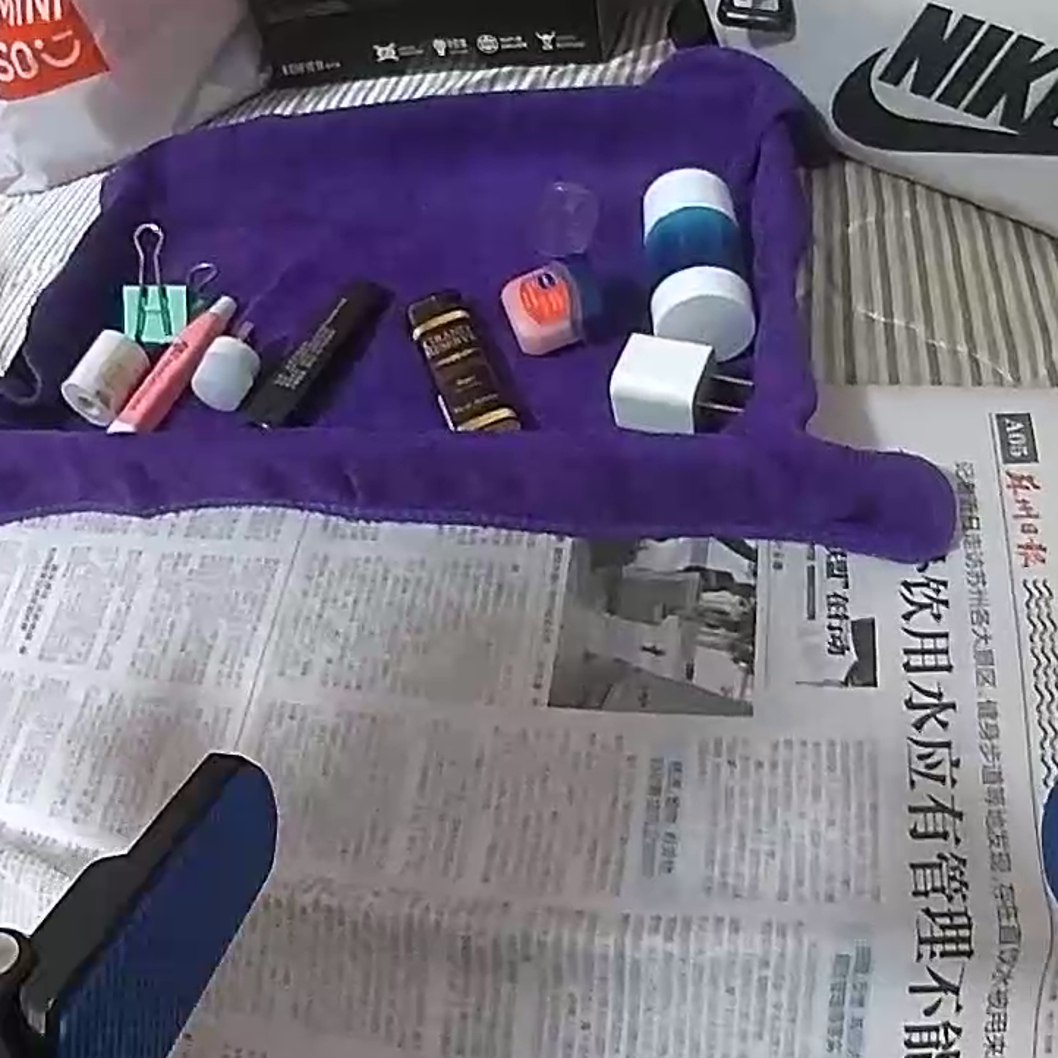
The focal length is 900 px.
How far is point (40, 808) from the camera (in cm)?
24.2
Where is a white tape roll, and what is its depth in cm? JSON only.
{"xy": [103, 375], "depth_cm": 31.9}
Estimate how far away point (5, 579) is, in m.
0.30
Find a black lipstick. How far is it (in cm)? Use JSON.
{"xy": [314, 356], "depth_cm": 32.8}
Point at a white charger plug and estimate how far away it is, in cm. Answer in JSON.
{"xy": [658, 384], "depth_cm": 28.7}
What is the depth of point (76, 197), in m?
0.46
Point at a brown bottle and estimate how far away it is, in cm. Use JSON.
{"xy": [472, 364], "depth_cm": 32.0}
